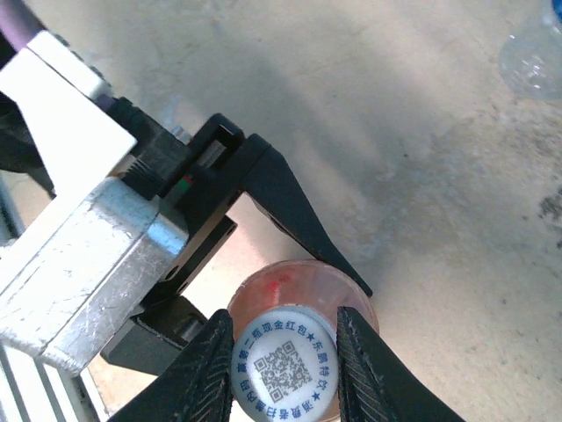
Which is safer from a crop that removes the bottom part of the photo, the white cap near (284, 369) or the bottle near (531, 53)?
the bottle

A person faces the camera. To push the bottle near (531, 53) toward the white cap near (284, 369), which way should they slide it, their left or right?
right

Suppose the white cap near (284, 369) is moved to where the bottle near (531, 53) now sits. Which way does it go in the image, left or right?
right

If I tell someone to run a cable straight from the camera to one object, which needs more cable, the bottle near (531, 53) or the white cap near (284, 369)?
the bottle

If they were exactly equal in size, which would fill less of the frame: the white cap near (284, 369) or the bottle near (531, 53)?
the bottle

